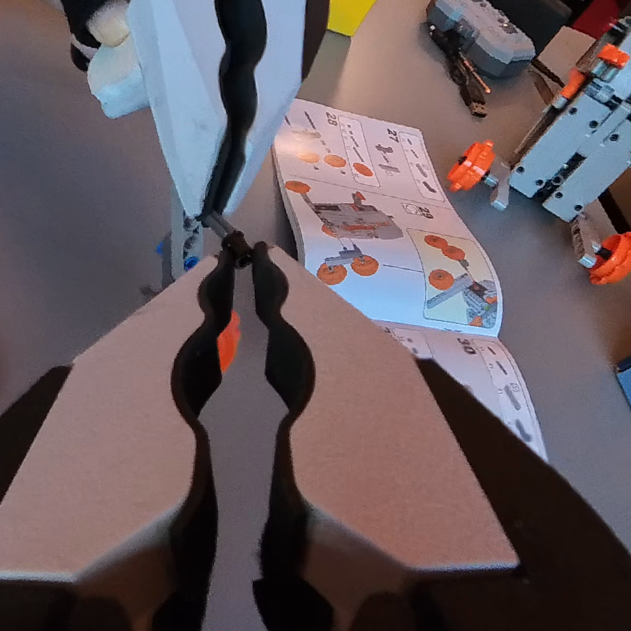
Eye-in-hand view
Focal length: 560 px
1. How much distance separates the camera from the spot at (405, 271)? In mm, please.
Roughly 311 millimeters
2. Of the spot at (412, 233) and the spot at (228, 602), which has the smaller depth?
The spot at (228, 602)
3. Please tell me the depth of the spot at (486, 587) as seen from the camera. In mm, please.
Roughly 66 millimeters
